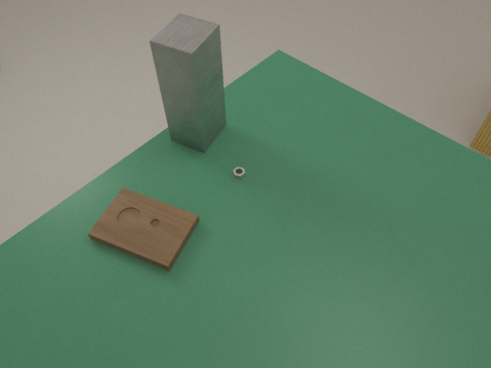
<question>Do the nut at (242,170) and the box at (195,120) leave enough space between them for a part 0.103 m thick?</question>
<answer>No</answer>
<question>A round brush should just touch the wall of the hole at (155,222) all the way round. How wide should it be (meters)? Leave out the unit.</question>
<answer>0.014</answer>
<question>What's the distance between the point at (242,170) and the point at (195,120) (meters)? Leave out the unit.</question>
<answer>0.117</answer>
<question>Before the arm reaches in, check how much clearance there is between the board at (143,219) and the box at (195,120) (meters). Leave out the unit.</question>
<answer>0.133</answer>
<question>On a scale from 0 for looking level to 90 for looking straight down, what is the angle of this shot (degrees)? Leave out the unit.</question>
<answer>52</answer>
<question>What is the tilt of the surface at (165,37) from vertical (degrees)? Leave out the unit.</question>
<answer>90</answer>
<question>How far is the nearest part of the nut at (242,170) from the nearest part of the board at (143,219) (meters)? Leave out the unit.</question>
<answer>0.103</answer>
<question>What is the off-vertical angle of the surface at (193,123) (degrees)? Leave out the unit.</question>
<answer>0</answer>
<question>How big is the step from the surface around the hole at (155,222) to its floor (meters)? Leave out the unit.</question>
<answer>0.005</answer>
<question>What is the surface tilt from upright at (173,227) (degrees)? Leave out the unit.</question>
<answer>90</answer>
